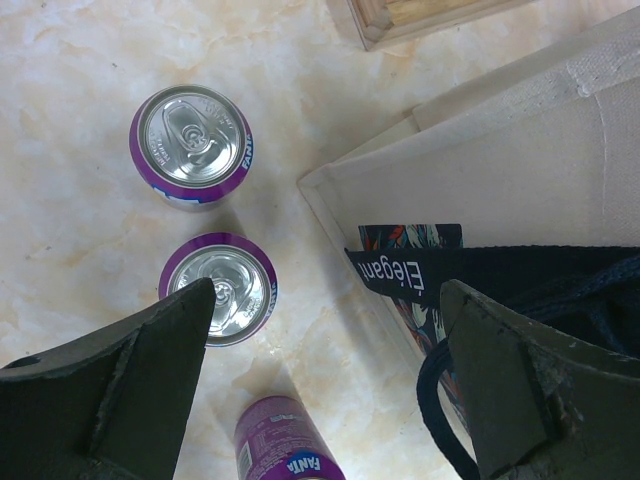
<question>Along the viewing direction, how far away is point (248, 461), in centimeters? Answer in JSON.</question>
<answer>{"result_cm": 25.3}</answer>
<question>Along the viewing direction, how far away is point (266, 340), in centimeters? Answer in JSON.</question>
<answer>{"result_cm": 32.8}</answer>
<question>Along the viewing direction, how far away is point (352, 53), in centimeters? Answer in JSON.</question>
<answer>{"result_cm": 34.4}</answer>
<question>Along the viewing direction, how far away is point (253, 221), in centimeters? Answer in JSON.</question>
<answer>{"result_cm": 32.2}</answer>
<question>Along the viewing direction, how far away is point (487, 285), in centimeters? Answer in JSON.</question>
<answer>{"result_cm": 16.1}</answer>
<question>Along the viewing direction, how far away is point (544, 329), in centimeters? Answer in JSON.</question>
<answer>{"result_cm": 9.5}</answer>
